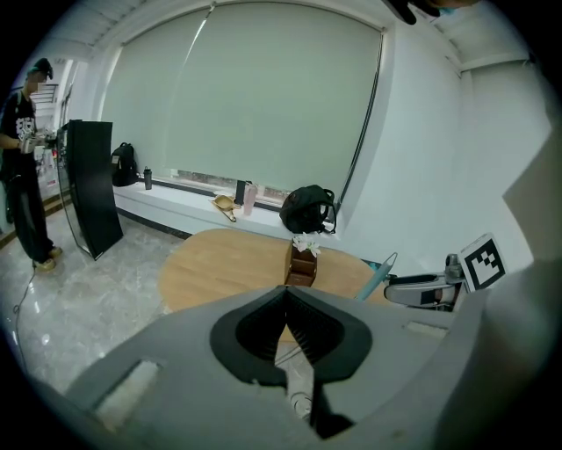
the spot at pixel <322, 241> depth	1038 millimetres
closest to lens, the spot at pixel <236, 146> or the spot at pixel <241, 253>	The spot at pixel <241, 253>
the spot at pixel <178, 196> distance from lens	1062 millimetres
the spot at pixel <337, 174> range from camera	1039 millimetres
depth order the spot at pixel <177, 226> vs the spot at pixel <174, 274> - farther	The spot at pixel <177, 226>
